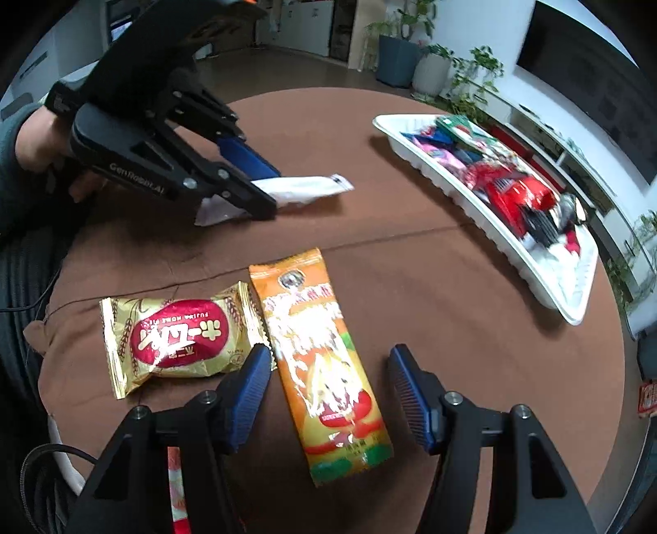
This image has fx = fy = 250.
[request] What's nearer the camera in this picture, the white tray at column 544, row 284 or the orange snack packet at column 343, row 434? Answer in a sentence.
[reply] Measured from the camera, the closer of the white tray at column 544, row 284 and the orange snack packet at column 343, row 434 is the orange snack packet.
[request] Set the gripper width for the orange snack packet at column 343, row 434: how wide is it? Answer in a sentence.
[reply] A gripper closing on the orange snack packet at column 343, row 434 needs an opening of about 1.5 inches.
